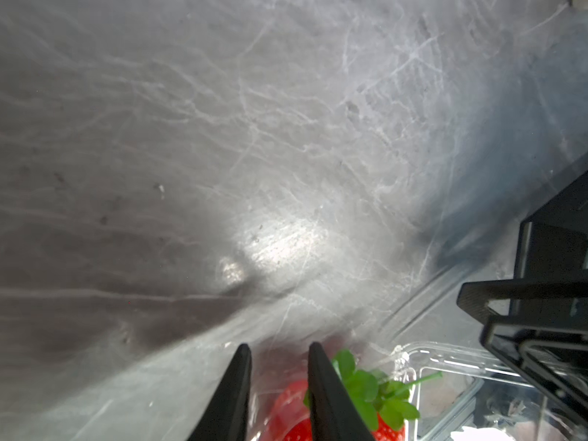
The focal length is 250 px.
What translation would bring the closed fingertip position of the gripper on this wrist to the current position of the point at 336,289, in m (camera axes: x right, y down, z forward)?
(0.027, -0.015, 0.037)

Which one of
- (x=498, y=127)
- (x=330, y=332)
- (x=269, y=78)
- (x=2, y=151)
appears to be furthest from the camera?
(x=498, y=127)

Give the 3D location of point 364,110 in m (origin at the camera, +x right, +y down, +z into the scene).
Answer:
(0.031, -0.046, 0.111)

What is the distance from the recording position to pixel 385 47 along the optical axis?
0.107 m

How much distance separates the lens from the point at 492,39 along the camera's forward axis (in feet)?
0.454

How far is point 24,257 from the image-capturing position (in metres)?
0.068

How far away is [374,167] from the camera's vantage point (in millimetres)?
122

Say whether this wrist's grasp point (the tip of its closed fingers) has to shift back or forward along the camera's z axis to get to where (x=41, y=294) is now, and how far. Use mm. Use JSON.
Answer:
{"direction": "back", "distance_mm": 23}

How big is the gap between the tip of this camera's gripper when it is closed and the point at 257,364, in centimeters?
3.3

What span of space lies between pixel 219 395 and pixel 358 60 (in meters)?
0.123

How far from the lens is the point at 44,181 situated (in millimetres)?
66

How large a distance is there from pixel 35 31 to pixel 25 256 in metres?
0.057

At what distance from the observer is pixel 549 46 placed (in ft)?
0.542

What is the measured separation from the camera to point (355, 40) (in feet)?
0.328

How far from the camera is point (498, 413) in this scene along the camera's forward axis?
0.303 metres

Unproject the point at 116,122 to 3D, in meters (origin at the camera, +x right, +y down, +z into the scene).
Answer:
(-0.053, -0.027, 0.070)

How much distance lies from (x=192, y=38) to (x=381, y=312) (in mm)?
159

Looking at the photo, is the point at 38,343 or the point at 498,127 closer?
the point at 38,343

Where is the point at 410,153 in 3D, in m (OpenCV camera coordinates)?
(0.060, -0.033, 0.132)

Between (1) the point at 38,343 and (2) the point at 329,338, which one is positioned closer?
(1) the point at 38,343

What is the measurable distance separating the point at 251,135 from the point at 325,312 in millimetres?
93

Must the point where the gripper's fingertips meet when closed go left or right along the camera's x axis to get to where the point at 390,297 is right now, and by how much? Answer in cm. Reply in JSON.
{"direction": "right", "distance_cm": 6.4}

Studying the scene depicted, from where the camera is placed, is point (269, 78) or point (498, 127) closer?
point (269, 78)

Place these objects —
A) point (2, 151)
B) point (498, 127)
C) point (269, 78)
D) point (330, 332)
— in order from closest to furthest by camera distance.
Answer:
point (2, 151) < point (269, 78) < point (330, 332) < point (498, 127)

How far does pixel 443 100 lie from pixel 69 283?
17.8 centimetres

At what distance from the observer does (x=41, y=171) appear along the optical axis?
65mm

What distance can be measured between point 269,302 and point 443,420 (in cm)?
25.4
